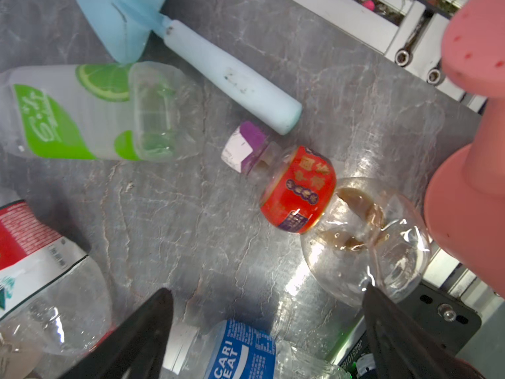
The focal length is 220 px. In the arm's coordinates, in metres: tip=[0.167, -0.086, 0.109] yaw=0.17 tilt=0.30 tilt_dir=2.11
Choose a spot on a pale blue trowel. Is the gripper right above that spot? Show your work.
Pale blue trowel: pixel (120, 7)
Spot straight below the gripper: (278, 212)
Error right in the image ≈ -0.103 m
Error up in the image ≈ 0.138 m
Image right, in the arm's axes = (cos(yaw), sin(yaw)) = (cos(0.17), sin(0.17)) = (0.986, 0.169)
Image up, in the arm's axes = (-sin(yaw), cos(yaw)) = (-0.169, 0.986)
Move = error right · image right + error up · image up = -0.103 · (0.986, 0.169) + 0.138 · (-0.169, 0.986) = (-0.125, 0.119) m
Target = tip + move = (0.167, -0.086) + (-0.125, 0.119) = (0.042, 0.033) m
Length of the move = √((-0.125)² + 0.119²) = 0.173 m
Lined up (within 0.02 m)? 0.173 ≥ 0.02, so no
